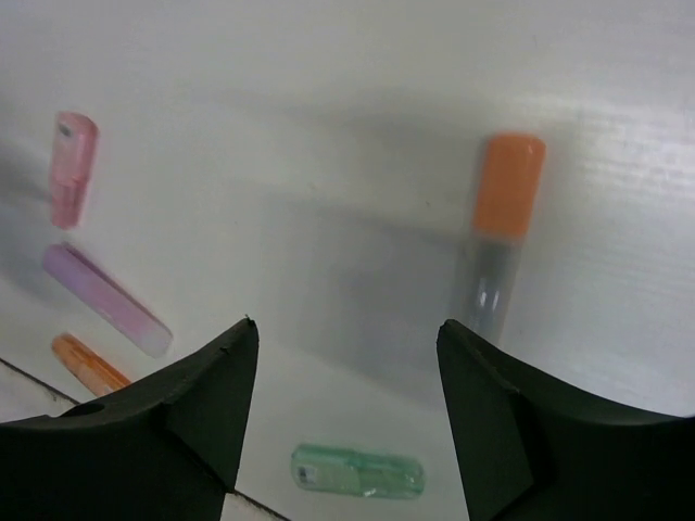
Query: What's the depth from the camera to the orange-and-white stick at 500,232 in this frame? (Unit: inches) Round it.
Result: It's about 7 inches away.
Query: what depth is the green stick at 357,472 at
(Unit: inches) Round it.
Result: Close to 10 inches.
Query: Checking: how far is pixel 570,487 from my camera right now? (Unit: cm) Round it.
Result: I'd say 6 centimetres.
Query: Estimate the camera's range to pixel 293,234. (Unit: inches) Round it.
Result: Looks like 10 inches.
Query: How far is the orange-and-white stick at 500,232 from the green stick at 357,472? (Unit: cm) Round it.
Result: I'd say 16 centimetres.
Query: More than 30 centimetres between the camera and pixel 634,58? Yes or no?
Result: no
